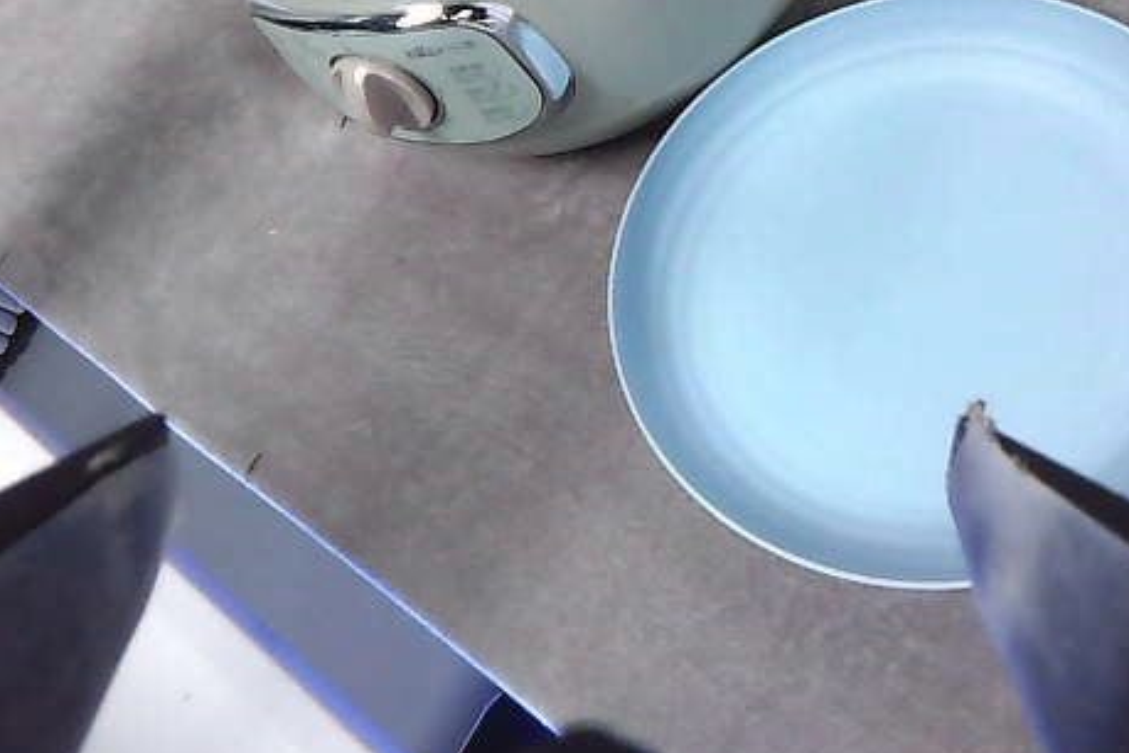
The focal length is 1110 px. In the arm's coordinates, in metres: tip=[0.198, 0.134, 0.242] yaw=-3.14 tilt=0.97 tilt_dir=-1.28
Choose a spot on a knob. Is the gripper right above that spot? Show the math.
Knob: pixel (382, 97)
Going straight down, the gripper lands at: (866, 715)
Gap right in the image ≈ -0.127 m
Gap up in the image ≈ 0.191 m
Image right, in the arm's axes = (cos(yaw), sin(yaw)) = (cos(-3.14), sin(-3.14)) = (-1.000, -0.002)
Image up, in the arm's axes = (-sin(yaw), cos(yaw)) = (0.002, -1.000)
Move = gap right * image right + gap up * image up = -0.127 * (-1.000, -0.002) + 0.191 * (0.002, -1.000) = (0.127, -0.191) m
New position = tip + move = (0.198, 0.134) + (0.127, -0.191) = (0.325, -0.057) m
Distance to move = sqrt(0.127^2 + (-0.191)^2) = 0.229 m
Lined up (within 0.02 m)? 0.229 >= 0.02, so no
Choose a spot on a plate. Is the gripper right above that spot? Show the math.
Plate: pixel (945, 198)
Going straight down, the gripper lands at: (866, 715)
Gap right in the image ≈ 0.048 m
Gap up in the image ≈ 0.156 m
Image right, in the arm's axes = (cos(yaw), sin(yaw)) = (cos(-3.14), sin(-3.14)) = (-1.000, -0.002)
Image up, in the arm's axes = (-sin(yaw), cos(yaw)) = (0.002, -1.000)
Move = gap right * image right + gap up * image up = 0.048 * (-1.000, -0.002) + 0.156 * (0.002, -1.000) = (-0.048, -0.156) m
New position = tip + move = (0.198, 0.134) + (-0.048, -0.156) = (0.150, -0.022) m
Distance to move = sqrt((-0.048)^2 + (-0.156)^2) = 0.163 m
Lined up (within 0.02 m)? 0.163 >= 0.02, so no
